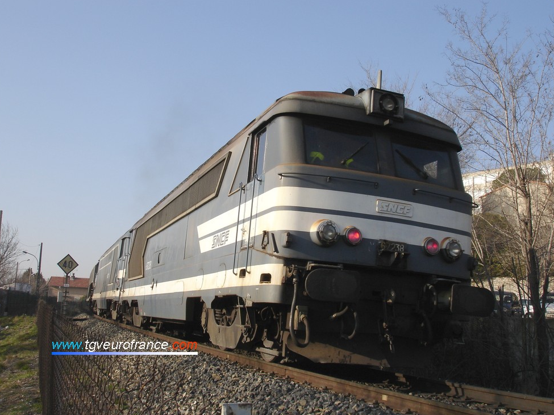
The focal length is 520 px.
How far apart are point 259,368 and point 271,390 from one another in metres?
1.57

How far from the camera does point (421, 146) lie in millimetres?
7157

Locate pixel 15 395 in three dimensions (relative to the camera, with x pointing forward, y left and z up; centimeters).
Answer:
(931, 470, -338)

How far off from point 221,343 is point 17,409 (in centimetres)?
349

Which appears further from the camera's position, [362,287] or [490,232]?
[490,232]

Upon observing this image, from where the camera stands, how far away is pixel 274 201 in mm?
6105

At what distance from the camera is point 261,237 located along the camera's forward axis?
6.26m

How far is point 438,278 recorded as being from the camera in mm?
6536

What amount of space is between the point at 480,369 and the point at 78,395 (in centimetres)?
719

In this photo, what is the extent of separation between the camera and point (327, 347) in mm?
6182

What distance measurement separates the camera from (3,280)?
34.4 m

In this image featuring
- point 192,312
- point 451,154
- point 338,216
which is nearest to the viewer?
point 338,216

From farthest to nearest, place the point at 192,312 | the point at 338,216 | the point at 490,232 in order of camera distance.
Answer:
the point at 490,232 → the point at 192,312 → the point at 338,216

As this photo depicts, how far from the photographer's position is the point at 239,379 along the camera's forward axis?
20.5ft

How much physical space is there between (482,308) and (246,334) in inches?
119

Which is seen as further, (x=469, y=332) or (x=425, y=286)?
(x=469, y=332)

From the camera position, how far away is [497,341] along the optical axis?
9033mm

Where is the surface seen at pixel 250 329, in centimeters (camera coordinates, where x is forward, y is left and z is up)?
(688, 35, -162)

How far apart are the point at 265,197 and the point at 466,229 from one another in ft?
9.17

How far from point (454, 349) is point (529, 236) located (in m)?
2.49

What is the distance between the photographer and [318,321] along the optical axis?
20.3 ft

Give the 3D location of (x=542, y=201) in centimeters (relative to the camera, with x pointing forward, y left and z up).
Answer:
(1028, -526, 11)
